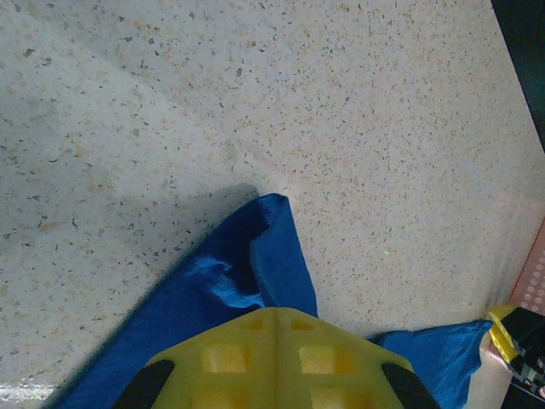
Which object, pixel (x=177, y=139) or the cloth at pixel (x=272, y=247), has more distance to the camera?
cloth at pixel (x=272, y=247)
What distance separates pixel (x=54, y=147) from the camera, in centimetres? Just the number.
14.9
Find the real distance, not the image one, between pixel (x=376, y=17) and the cloth at pixel (x=272, y=247). (in centimetres) Just the number.
19.2
Tell me how far into the scene pixel (x=418, y=233) sits, measured from the camera. (in centimetres) Just the number.
35.5
